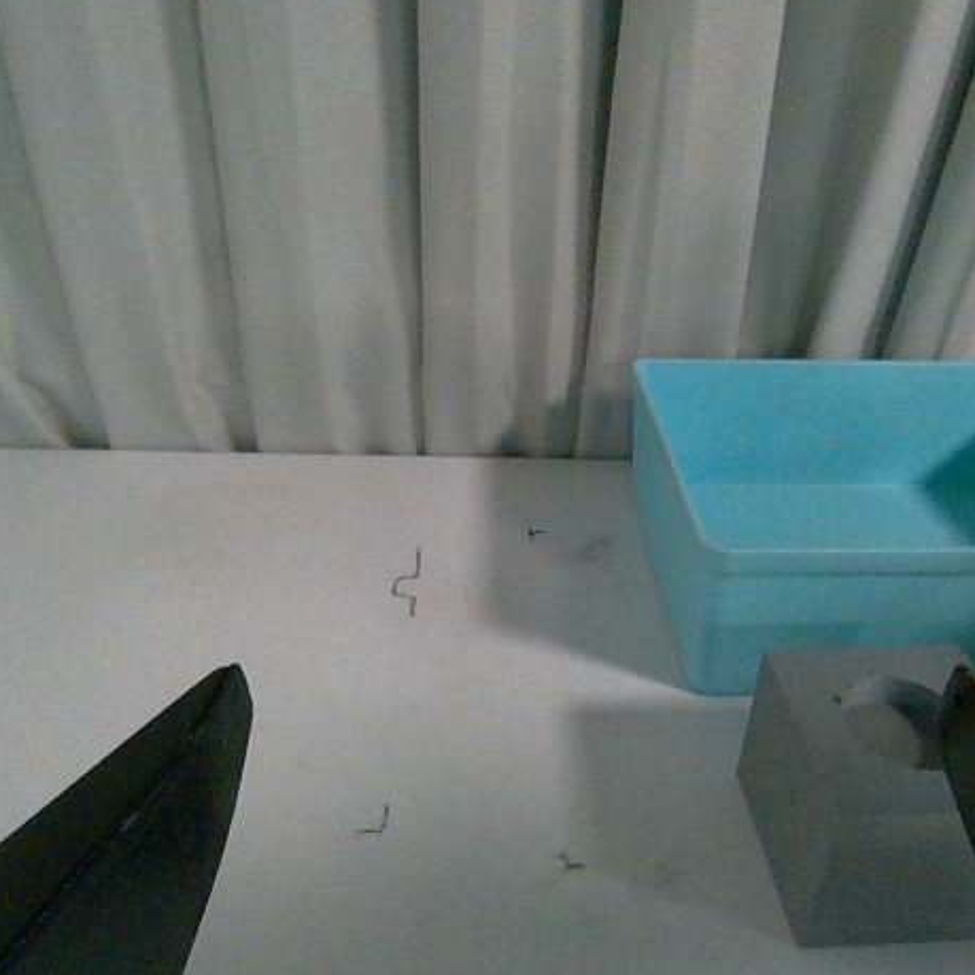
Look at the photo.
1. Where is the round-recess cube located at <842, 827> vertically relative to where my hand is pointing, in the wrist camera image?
182 millimeters down
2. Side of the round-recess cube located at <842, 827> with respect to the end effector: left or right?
right
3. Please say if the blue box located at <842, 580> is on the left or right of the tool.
right
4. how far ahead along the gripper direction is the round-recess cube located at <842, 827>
123 millimeters
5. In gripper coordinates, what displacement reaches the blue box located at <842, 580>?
158 millimeters right, 172 millimeters down, 258 millimeters forward
